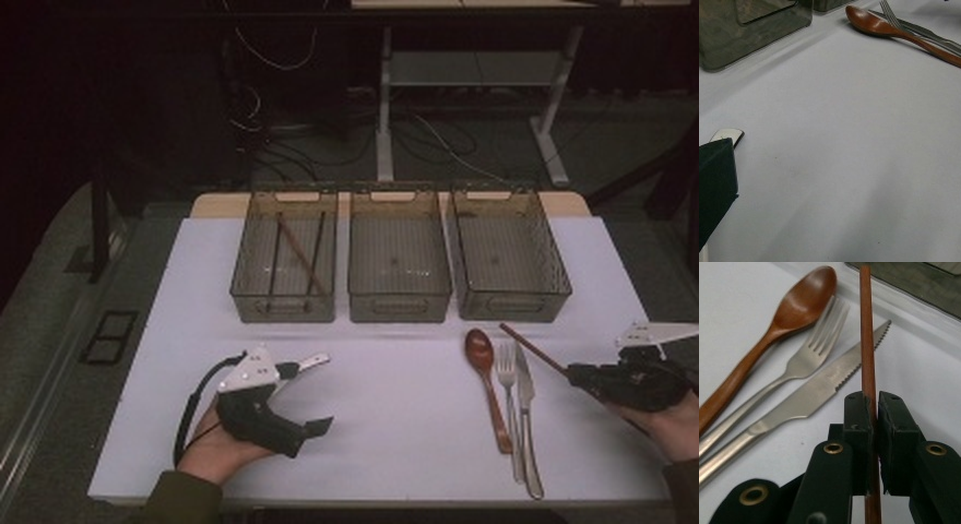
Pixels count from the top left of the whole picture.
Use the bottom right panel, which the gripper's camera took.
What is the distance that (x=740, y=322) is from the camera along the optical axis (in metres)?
0.207

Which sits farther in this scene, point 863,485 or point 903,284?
point 903,284

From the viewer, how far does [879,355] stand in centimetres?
16.6

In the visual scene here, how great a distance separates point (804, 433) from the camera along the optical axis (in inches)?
5.87

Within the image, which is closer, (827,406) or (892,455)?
(892,455)

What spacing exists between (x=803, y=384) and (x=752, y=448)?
0.051 meters

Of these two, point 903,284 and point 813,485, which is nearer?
point 813,485

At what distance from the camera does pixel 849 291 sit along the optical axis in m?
0.201

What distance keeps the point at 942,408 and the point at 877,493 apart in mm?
79

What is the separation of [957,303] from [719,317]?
0.637ft

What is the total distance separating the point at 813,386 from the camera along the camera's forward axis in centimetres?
16.2

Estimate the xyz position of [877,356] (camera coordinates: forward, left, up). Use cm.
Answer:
(16.6, -3.4, 2.6)

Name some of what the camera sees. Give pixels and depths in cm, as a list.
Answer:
- brown chopstick [865, 333]: 11.8 cm
- wooden spoon [751, 354]: 17.3 cm
- metal fork [807, 354]: 17.6 cm
- knife [824, 384]: 16.0 cm

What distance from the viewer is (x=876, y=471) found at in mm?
87

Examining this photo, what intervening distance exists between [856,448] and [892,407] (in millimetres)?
22

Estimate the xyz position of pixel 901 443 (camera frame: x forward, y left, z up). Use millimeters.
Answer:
(71, -22, -16)

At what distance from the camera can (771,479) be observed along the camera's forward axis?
0.140 metres

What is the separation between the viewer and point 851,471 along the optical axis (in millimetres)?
60
